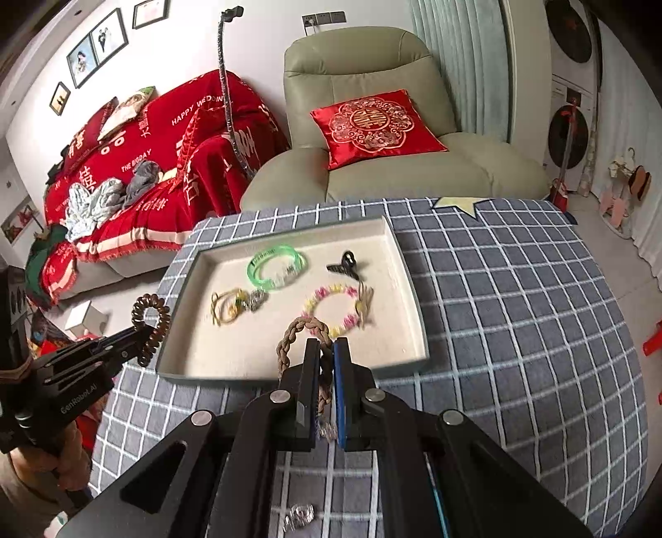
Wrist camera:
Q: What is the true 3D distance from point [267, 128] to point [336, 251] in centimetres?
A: 121.1 cm.
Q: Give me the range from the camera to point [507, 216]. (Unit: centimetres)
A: 33.7 cm.
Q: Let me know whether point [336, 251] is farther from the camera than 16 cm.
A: Yes.
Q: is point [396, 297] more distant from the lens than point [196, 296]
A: No.
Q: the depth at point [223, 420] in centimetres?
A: 6.6 cm.
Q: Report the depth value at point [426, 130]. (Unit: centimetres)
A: 74.7 cm.
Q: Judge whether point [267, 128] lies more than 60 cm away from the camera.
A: Yes.
